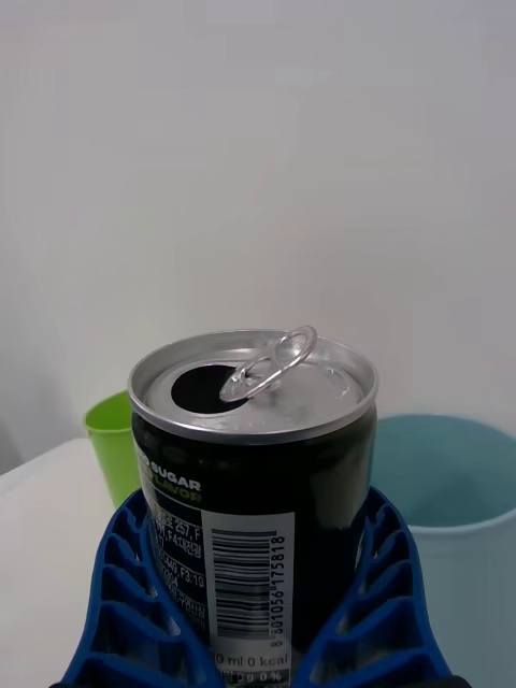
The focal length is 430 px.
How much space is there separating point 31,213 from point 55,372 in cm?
34.9

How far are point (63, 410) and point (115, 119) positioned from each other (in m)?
0.661

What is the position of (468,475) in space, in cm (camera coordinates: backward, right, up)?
(-37.3, 19.1, -11.4)

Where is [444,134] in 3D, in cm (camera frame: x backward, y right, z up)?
(-38.5, 17.6, 19.6)

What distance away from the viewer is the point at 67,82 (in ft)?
2.115

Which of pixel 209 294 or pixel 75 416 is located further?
pixel 75 416

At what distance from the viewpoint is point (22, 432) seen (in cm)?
117.2

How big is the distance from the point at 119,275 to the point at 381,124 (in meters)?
0.476

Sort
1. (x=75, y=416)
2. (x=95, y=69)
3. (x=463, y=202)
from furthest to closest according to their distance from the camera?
1. (x=75, y=416)
2. (x=95, y=69)
3. (x=463, y=202)

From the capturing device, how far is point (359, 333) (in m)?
0.485

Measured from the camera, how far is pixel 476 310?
40.4 centimetres

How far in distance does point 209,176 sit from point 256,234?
103 millimetres

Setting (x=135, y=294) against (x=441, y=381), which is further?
(x=135, y=294)

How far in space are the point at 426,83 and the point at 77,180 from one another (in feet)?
1.813

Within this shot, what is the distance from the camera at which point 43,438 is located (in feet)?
3.631

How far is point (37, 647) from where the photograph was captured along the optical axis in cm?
49.3

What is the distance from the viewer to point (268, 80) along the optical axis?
1.537 ft

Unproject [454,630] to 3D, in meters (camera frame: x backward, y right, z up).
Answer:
(-0.286, 0.138, -0.194)

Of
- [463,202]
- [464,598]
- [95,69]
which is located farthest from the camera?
[95,69]

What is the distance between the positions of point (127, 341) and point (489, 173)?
23.96 inches

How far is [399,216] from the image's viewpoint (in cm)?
42.1

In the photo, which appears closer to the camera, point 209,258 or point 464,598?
point 464,598

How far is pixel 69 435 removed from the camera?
102.0 centimetres
